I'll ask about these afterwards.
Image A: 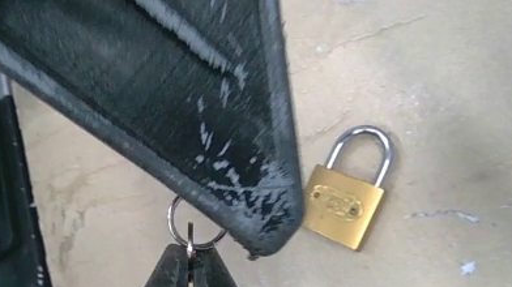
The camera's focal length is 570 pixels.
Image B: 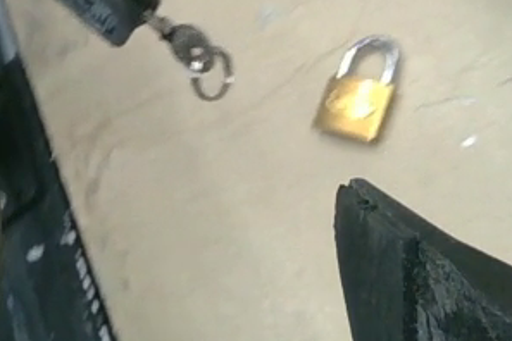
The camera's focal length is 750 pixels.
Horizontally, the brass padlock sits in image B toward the right.
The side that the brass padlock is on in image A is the right.
